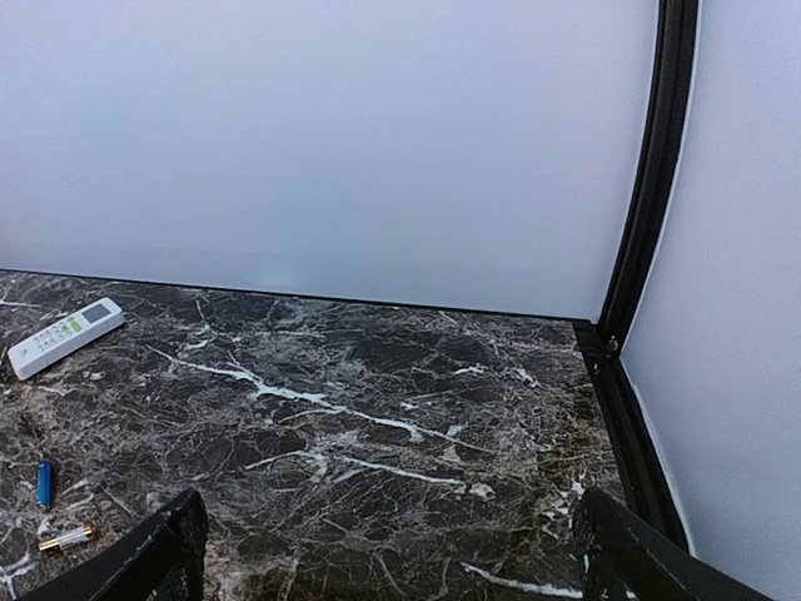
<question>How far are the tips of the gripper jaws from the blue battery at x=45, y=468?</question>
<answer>29.7 centimeters</answer>
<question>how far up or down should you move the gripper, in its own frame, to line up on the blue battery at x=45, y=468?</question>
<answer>down 12.4 centimeters</answer>
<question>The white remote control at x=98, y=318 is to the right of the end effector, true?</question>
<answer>no</answer>
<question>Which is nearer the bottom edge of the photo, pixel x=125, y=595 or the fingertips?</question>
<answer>pixel x=125, y=595</answer>
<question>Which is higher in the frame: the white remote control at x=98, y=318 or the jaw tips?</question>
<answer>the white remote control at x=98, y=318</answer>
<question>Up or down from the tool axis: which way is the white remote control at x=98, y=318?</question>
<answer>down</answer>
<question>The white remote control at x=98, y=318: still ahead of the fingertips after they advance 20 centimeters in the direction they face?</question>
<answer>yes</answer>
